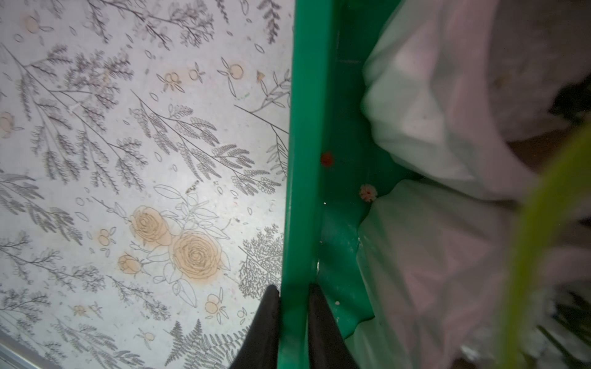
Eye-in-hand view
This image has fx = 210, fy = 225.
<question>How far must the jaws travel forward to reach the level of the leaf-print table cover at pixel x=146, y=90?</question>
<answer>8.2 cm</answer>
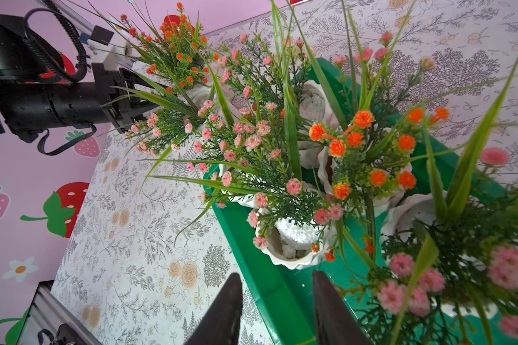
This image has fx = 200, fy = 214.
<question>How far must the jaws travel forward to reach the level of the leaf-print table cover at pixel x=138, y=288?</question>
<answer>19.8 cm</answer>
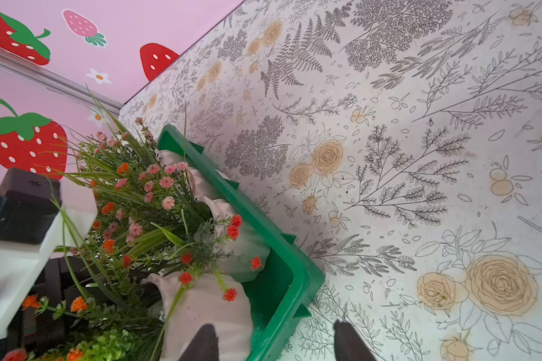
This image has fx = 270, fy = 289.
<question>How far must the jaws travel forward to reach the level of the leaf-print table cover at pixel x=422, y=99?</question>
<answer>20.4 cm</answer>
